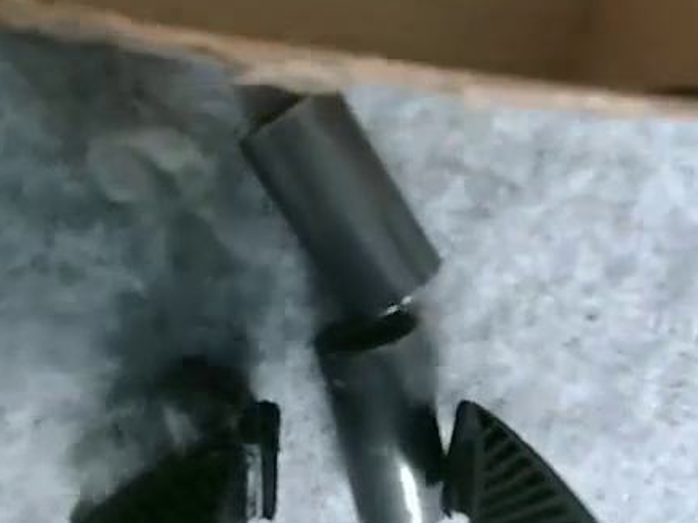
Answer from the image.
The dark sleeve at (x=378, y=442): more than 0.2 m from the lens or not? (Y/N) N.
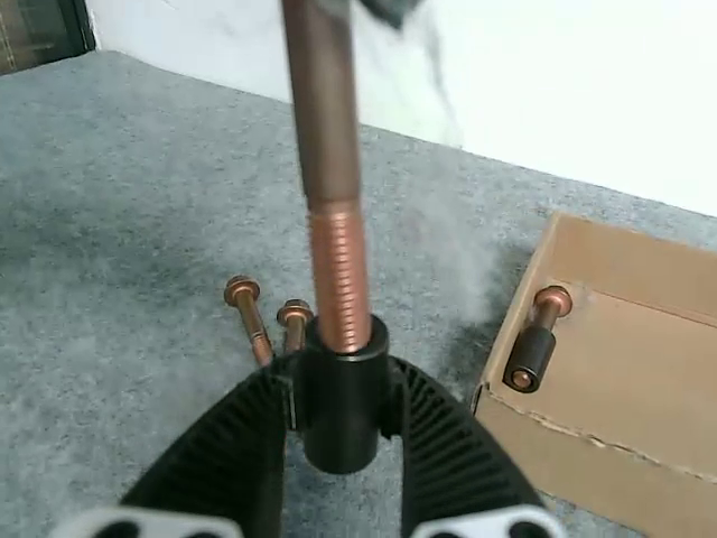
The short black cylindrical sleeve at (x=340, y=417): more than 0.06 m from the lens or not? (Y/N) Y.
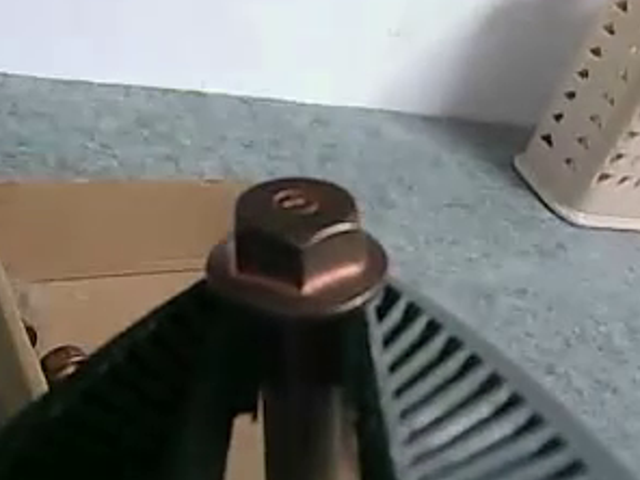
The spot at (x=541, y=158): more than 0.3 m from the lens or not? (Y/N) Y.
